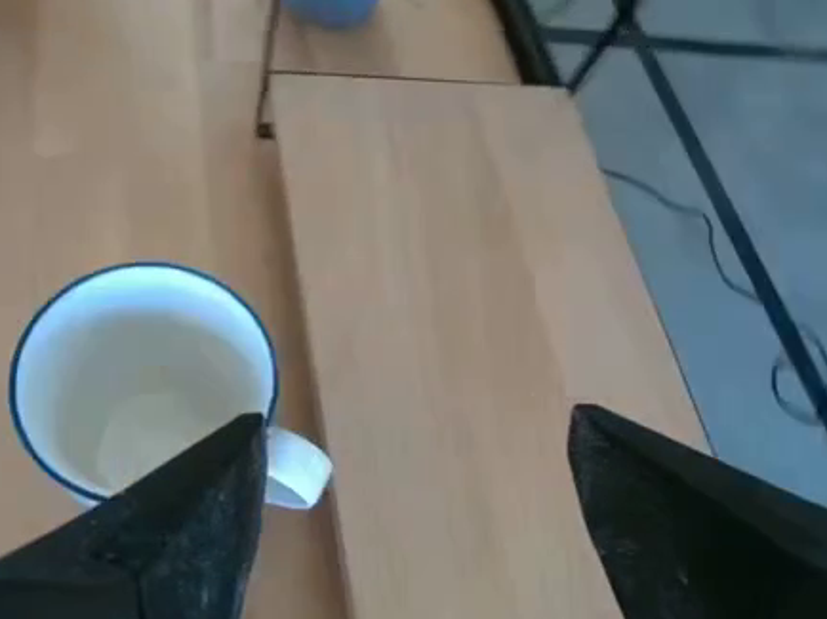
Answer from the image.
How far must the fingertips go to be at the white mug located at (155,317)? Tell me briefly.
About 15 cm straight-line.
